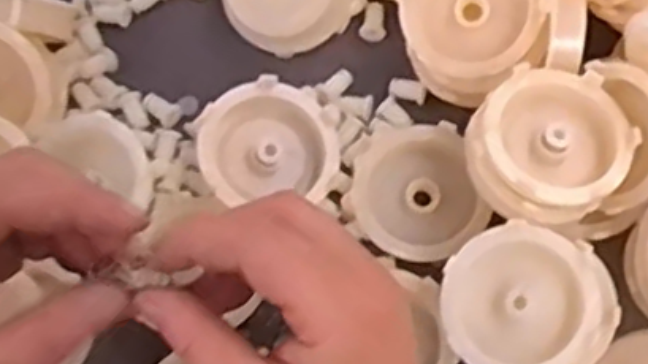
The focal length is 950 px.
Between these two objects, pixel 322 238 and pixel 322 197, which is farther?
pixel 322 197

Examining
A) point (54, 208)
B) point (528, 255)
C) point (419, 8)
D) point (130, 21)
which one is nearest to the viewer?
point (54, 208)

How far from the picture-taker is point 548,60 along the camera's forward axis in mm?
380

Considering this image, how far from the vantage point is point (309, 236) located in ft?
0.954

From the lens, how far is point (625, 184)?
0.359 meters

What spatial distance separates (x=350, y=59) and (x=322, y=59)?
0.013 m

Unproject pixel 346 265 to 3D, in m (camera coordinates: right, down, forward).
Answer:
(0.007, 0.025, 0.285)

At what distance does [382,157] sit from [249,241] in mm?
127

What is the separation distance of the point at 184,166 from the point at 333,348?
16.0 centimetres

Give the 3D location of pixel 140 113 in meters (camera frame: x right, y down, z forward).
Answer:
(-0.080, -0.030, 0.427)

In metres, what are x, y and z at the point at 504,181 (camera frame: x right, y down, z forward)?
(0.067, 0.000, 0.346)

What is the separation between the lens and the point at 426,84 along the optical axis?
41.8cm

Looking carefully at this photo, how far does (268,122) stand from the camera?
40.6 cm

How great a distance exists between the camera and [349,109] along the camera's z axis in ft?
1.371

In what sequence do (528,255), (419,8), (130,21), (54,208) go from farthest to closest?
(130,21) → (419,8) → (528,255) → (54,208)

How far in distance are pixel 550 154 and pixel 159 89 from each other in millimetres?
177

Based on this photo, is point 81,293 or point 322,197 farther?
point 322,197

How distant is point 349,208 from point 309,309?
12.6cm

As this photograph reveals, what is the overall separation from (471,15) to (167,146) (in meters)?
0.142

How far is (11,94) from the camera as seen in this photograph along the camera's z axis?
0.412 metres

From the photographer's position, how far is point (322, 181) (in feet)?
1.314

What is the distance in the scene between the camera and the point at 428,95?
42.3cm

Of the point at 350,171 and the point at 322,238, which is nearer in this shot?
the point at 322,238
